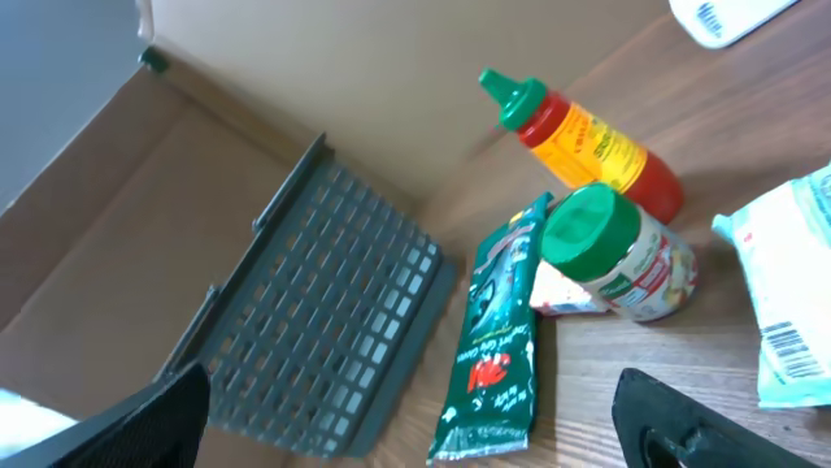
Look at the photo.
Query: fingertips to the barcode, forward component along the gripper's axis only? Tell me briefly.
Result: About 7.9cm, forward only.
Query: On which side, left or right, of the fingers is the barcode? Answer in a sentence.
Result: I'm going with right.
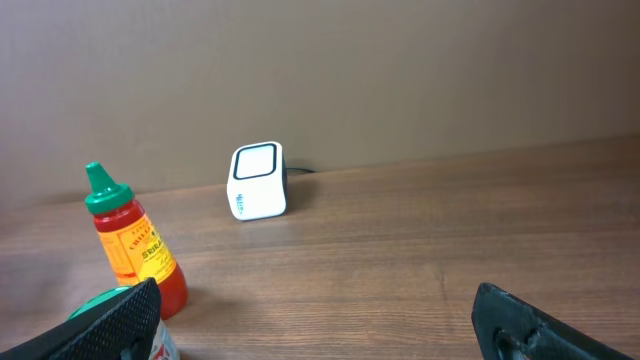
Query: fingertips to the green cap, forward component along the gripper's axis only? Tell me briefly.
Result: About 19.2cm, forward only.
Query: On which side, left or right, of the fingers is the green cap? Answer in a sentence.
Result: I'm going with left.
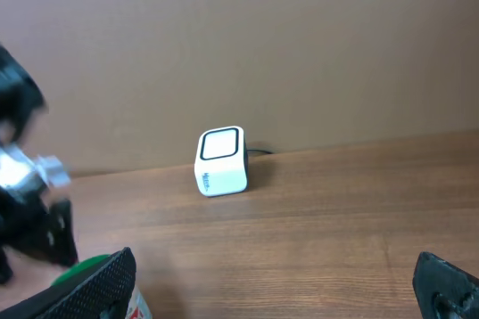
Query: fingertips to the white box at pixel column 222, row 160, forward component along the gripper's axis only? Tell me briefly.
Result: About 38.7cm, forward only.
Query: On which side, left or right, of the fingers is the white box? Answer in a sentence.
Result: I'm going with left.
